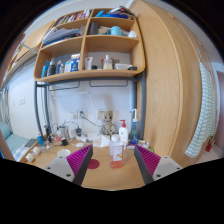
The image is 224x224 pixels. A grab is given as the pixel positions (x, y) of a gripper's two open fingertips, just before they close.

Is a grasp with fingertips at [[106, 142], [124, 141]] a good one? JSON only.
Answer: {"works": true}

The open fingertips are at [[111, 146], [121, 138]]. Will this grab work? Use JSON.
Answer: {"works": true}

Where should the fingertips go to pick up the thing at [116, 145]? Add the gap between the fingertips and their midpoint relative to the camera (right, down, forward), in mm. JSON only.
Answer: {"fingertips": [[106, 142], [124, 141]], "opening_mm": 80, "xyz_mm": [15, 137, 380]}

